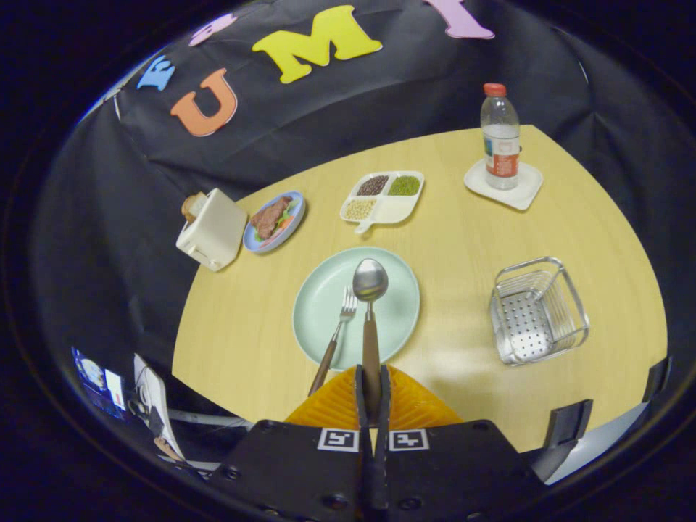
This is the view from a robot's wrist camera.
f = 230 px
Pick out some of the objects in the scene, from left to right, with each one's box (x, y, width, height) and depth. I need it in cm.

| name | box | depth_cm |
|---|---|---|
| white toaster | [176, 188, 72, 83] | 47.8 |
| bread slice | [181, 191, 26, 33] | 43.9 |
| blue plate | [242, 191, 65, 62] | 54.4 |
| brown meat | [250, 196, 42, 44] | 53.7 |
| light green plate | [293, 246, 127, 124] | 36.1 |
| fork with brown handle | [308, 286, 49, 110] | 34.5 |
| white divided tray | [339, 171, 85, 63] | 42.8 |
| plastic bottle | [480, 83, 41, 107] | 25.0 |
| metal wire basket | [489, 257, 100, 108] | 23.6 |

